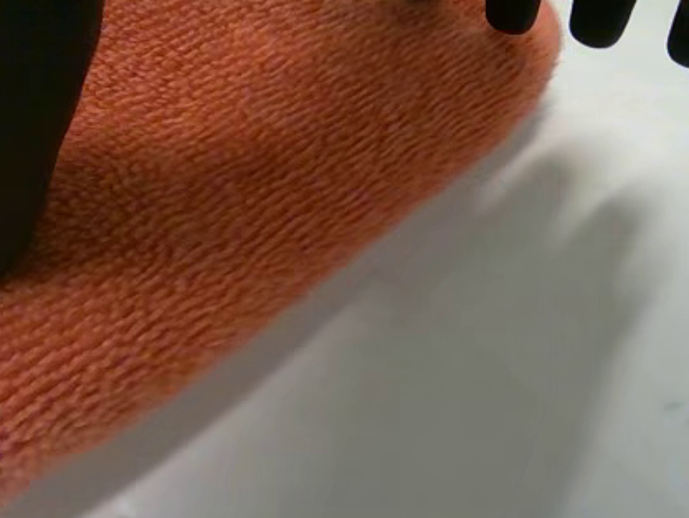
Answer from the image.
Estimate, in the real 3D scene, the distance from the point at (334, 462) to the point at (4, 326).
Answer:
7.2 cm.
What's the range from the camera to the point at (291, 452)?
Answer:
12.7 cm.
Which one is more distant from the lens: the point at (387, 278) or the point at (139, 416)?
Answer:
The point at (387, 278).
